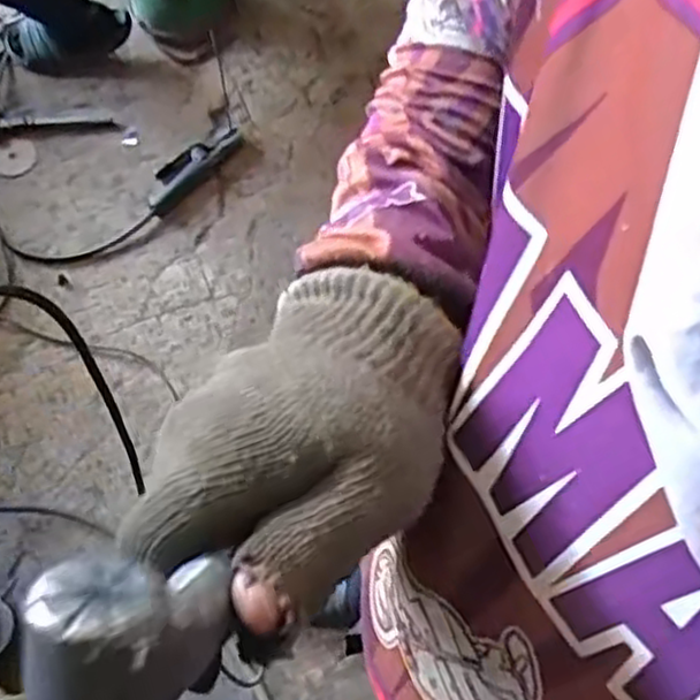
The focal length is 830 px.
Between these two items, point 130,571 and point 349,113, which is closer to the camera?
point 130,571

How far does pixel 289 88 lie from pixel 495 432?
1463 millimetres

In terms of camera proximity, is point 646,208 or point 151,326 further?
point 151,326

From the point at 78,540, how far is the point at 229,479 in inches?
45.15

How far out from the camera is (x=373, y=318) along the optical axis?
286 millimetres

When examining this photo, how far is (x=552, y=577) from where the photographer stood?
263mm

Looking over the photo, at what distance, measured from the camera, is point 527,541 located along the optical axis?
0.884 ft

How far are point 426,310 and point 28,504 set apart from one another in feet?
3.740

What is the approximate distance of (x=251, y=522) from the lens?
23.8cm

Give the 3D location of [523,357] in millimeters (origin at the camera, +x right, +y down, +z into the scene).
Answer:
(53, 2, 265)

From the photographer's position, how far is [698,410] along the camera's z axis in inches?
7.36

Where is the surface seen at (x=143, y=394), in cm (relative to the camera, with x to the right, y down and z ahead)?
(-34.7, 7.5, 135.5)

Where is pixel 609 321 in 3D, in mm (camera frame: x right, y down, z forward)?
(70, -8, 233)

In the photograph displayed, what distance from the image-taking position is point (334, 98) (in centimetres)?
163.1

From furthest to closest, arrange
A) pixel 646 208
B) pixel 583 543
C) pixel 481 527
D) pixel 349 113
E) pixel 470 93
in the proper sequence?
pixel 349 113
pixel 470 93
pixel 481 527
pixel 583 543
pixel 646 208

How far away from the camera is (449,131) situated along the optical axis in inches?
13.49

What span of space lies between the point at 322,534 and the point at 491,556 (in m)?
0.077

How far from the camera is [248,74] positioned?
1.633m

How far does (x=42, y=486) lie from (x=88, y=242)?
45.1 centimetres

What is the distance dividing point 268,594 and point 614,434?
10.5 cm

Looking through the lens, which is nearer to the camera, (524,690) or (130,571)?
(130,571)

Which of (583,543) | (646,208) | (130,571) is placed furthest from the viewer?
(583,543)

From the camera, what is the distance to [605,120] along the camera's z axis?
0.233m
